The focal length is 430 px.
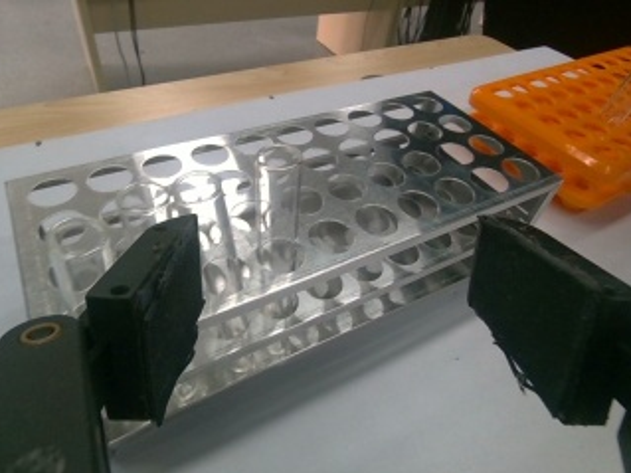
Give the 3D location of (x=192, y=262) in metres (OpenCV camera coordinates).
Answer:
(-0.026, 0.005, 0.089)

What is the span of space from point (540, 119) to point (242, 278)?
281 millimetres

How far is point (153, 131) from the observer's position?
0.342m

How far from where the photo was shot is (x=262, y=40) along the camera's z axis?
87.39 inches

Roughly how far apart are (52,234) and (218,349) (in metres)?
0.077

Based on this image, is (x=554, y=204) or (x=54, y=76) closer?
(x=554, y=204)

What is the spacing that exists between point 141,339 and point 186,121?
1.056 ft

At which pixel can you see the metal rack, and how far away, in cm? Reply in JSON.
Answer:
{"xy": [426, 169], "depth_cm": 21.7}

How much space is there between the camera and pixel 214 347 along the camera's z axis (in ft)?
0.544

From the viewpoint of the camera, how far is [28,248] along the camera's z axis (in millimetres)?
152

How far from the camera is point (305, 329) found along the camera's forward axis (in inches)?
7.29

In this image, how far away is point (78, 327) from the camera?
0.068 meters

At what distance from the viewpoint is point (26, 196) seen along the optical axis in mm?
171

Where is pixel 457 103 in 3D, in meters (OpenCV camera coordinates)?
(0.140, -0.132, 0.434)

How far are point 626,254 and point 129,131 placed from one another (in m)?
0.375

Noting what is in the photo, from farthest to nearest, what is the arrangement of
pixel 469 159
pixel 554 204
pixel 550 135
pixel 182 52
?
pixel 182 52
pixel 554 204
pixel 550 135
pixel 469 159

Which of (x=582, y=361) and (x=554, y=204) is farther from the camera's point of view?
(x=554, y=204)

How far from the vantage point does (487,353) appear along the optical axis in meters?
0.231
